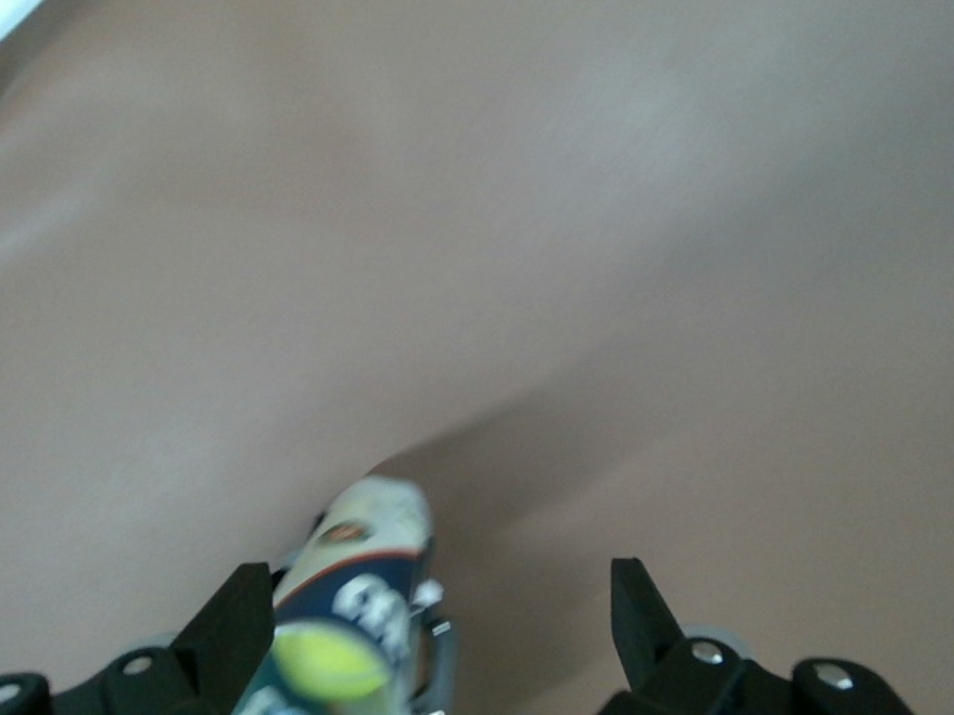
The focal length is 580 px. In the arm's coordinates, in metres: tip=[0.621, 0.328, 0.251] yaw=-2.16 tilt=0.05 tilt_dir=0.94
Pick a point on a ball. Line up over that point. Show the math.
Ball: at (328, 663)
Going straight down, the gripper lands at: (478, 403)
Gap right in the picture ≈ -0.053 m
Gap up in the picture ≈ -0.068 m
Picture right, in the arm's axes = (cos(yaw), sin(yaw)) = (cos(-2.16), sin(-2.16)) = (-0.556, -0.831)
Picture up, in the arm's axes = (-sin(yaw), cos(yaw)) = (0.831, -0.556)
Move = gap right × picture right + gap up × picture up = -0.053 × (-0.556, -0.831) + (-0.068) × (0.831, -0.556) = (-0.027, 0.082) m
Target = tip + move = (0.621, 0.328) + (-0.027, 0.082) = (0.594, 0.410) m
Distance to move = √((-0.027)² + 0.082²) = 0.086 m
Lined up before moving (within 0.02 m)? 0.086 ≥ 0.02, so no
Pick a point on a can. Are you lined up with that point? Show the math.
Can: at (371, 559)
Going straight down, the gripper lands at: (478, 403)
Gap right in the picture ≈ -0.049 m
Gap up in the picture ≈ -0.053 m
Picture right, in the arm's axes = (cos(yaw), sin(yaw)) = (cos(-2.16), sin(-2.16)) = (-0.556, -0.831)
Picture up, in the arm's axes = (-sin(yaw), cos(yaw)) = (0.831, -0.556)
Move = gap right × picture right + gap up × picture up = -0.049 × (-0.556, -0.831) + (-0.053) × (0.831, -0.556) = (-0.017, 0.070) m
Target = tip + move = (0.621, 0.328) + (-0.017, 0.070) = (0.604, 0.398) m
Distance to move = √((-0.017)² + 0.070²) = 0.072 m
Lined up (within 0.02 m)? 0.072 ≥ 0.02, so no
